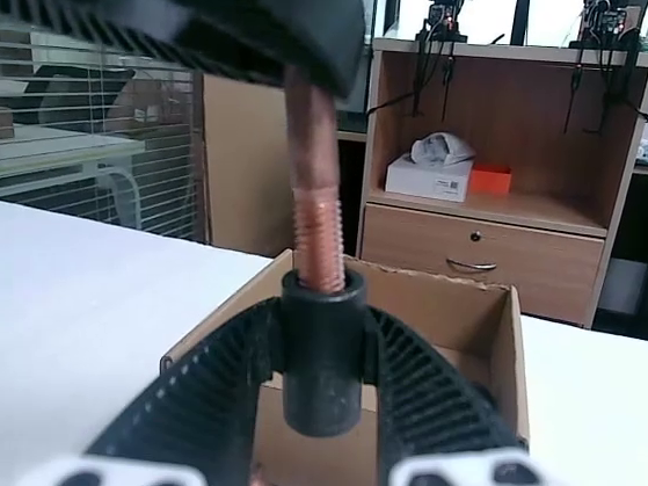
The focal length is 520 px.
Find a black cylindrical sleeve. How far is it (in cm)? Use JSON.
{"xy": [322, 362], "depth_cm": 11.9}
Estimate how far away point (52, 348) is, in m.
0.31
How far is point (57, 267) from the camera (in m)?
0.41
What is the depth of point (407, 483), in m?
0.07
